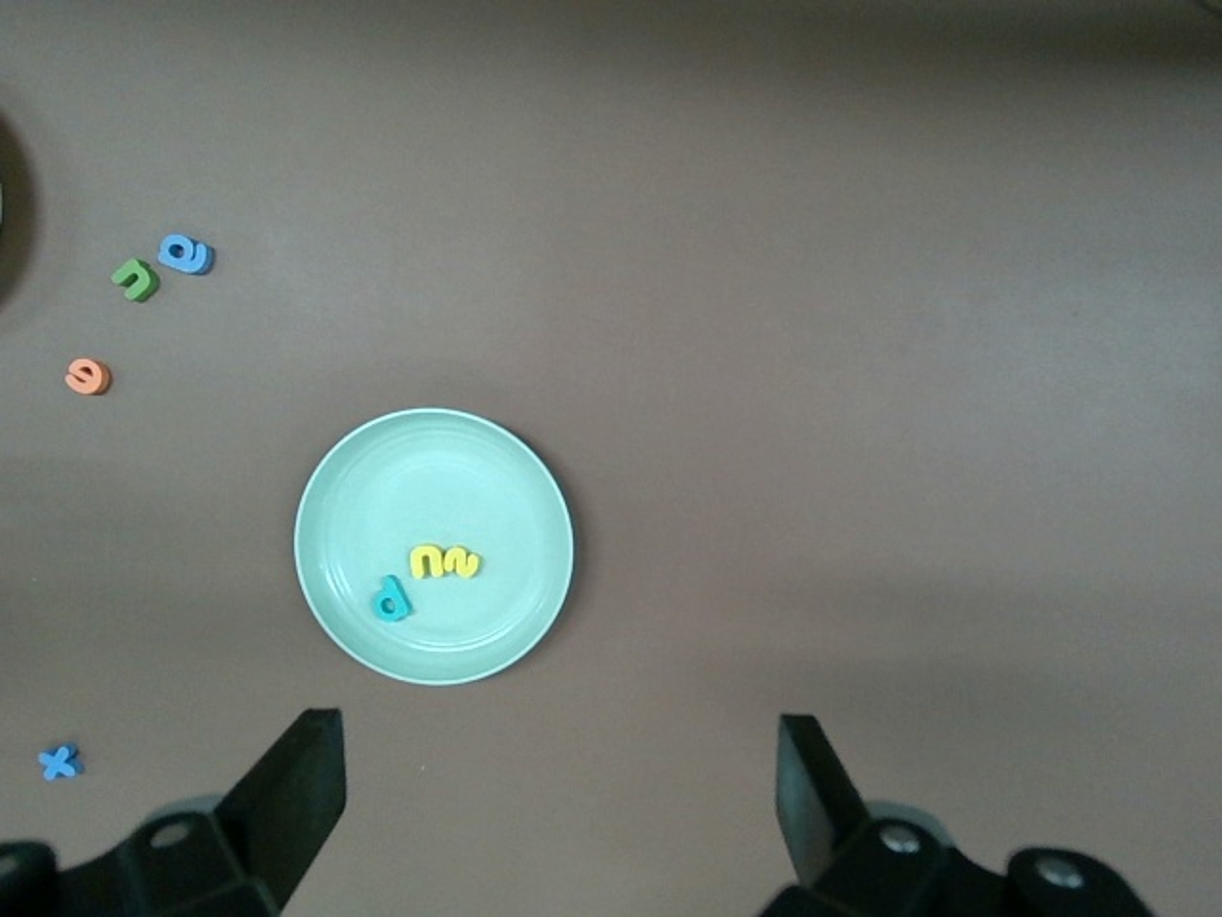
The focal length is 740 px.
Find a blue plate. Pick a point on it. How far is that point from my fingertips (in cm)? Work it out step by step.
Where the fingertips would meet: at (567, 730), depth ≈ 16.4 cm
Blue plate: at (430, 476), depth ≈ 53.7 cm
Ahead = object depth - fingertip depth = 53.7 - 16.4 = 37.3 cm
Right of the fingertips ≈ -12.4 cm
Down from the fingertips ≈ -4.9 cm
Distance = √(ahead² + right² + down²) = √(37.3² + (-12.4)² + (-4.9)²) = 39.6 cm
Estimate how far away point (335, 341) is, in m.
0.536
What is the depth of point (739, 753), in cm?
55.4
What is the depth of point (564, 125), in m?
0.519
